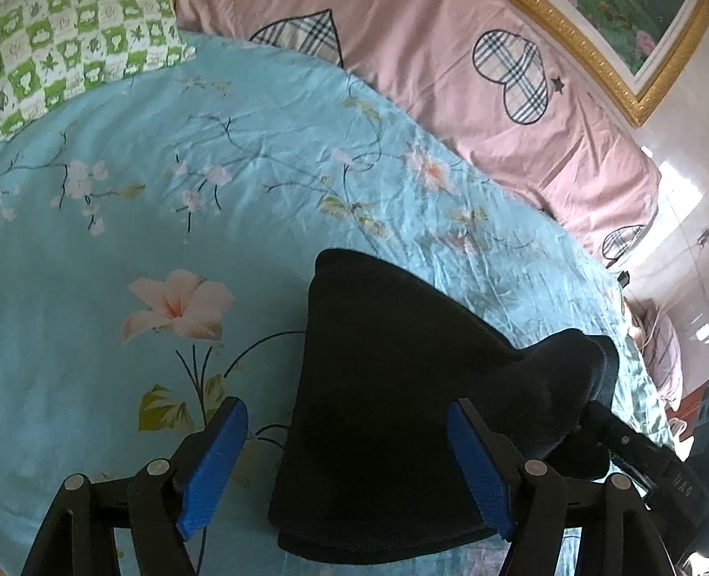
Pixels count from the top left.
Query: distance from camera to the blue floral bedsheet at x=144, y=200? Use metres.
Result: It's roughly 0.202 metres from the lens.
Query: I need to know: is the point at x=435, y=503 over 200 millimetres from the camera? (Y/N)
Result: N
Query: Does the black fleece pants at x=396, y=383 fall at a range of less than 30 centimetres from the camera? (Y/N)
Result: Y
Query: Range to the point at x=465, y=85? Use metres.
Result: It's 0.471 metres away.
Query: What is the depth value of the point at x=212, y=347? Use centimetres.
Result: 16.5 centimetres, roughly.
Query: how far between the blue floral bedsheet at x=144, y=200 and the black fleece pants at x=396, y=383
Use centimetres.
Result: Looks like 22.0 centimetres.
